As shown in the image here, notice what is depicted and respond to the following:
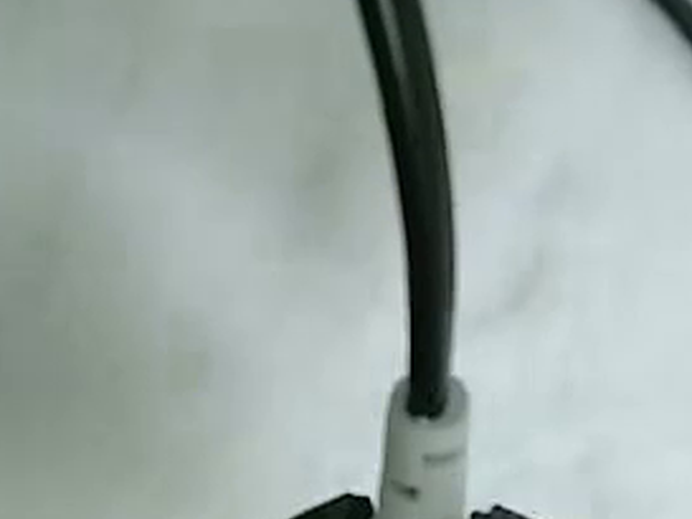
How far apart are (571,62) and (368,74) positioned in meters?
0.025

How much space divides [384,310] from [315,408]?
0.019 meters

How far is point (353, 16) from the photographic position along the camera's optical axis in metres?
0.145

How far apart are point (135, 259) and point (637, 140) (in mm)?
69

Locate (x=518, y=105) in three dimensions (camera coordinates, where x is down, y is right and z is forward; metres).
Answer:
(-0.019, 0.022, 0.147)

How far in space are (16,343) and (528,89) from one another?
0.081 meters

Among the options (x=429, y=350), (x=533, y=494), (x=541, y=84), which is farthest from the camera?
(x=533, y=494)

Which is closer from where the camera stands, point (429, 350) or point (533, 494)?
point (429, 350)

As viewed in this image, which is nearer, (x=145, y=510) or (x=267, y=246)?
(x=267, y=246)

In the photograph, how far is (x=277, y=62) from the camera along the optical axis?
14.8 centimetres

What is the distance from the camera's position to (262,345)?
165 mm

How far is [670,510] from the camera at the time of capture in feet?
0.554

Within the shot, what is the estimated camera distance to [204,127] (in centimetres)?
15.2

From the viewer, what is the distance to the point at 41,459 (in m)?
0.177

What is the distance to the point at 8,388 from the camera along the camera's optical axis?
17.2cm

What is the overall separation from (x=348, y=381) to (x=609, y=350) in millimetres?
38

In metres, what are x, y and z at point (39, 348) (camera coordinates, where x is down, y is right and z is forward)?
(0.013, -0.044, 0.169)

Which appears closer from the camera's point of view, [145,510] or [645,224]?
[645,224]

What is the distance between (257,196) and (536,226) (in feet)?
0.122

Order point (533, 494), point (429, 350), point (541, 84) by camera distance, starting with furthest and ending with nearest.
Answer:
1. point (533, 494)
2. point (541, 84)
3. point (429, 350)

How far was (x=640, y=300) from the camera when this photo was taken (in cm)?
15.6

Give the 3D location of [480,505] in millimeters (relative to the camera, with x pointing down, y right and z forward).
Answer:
(37, 20, 172)

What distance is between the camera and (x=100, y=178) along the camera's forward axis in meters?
0.157
